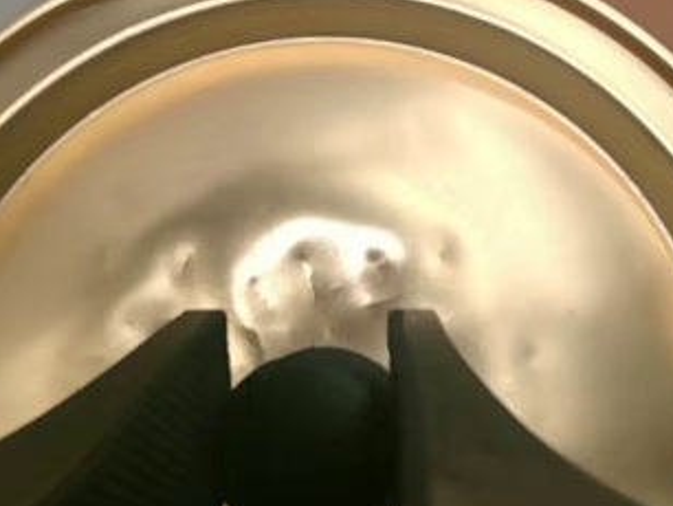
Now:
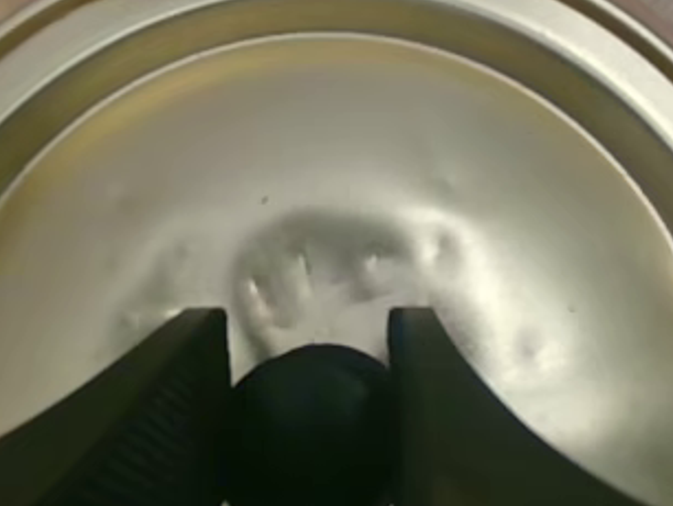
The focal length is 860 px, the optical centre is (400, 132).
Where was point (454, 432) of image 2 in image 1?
on the gripper
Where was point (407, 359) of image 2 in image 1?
on the gripper
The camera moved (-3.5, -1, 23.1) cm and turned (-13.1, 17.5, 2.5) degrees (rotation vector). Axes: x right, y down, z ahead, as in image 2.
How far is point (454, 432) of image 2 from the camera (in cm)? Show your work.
Match in image 1: it moves with the camera, so can't triangulate
Estimated depth: about 8.4 cm
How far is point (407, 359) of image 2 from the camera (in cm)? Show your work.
Match in image 1: it moves with the camera, so can't triangulate
Estimated depth: about 10.8 cm
